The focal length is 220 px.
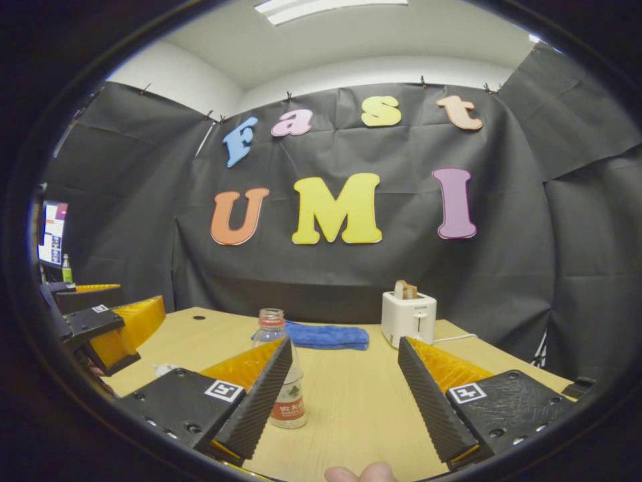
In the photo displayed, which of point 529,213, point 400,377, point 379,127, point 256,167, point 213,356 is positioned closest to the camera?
point 400,377

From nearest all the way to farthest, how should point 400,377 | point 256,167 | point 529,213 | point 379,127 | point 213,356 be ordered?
point 400,377 < point 213,356 < point 529,213 < point 379,127 < point 256,167

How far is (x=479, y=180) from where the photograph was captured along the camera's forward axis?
608 mm

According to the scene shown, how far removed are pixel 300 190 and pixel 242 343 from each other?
26.64 inches

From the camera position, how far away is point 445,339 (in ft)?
1.64

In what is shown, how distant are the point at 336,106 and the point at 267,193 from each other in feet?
2.14

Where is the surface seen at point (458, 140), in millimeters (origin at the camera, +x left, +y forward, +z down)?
(-558, 667, -491)

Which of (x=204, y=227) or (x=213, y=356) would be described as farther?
(x=204, y=227)

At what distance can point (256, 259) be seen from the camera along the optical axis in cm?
84.7

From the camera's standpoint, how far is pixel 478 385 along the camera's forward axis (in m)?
0.05

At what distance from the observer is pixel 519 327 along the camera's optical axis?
1.527 ft

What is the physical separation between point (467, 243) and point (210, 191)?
124.0 cm

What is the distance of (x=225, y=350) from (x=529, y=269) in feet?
3.44

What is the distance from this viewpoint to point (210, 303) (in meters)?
0.91

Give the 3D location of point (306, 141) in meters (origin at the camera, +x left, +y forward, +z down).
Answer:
(0.083, 0.922, -0.537)

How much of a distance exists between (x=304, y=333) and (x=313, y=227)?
17.00 inches

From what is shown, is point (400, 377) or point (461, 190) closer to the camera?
point (400, 377)

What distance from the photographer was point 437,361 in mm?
92

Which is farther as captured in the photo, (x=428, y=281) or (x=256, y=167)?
(x=256, y=167)

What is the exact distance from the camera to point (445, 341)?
0.49 metres

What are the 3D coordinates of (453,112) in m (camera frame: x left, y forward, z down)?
(-0.603, 0.695, -0.719)

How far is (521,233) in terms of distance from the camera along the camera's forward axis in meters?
0.52

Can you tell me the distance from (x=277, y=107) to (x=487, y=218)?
1.33 meters
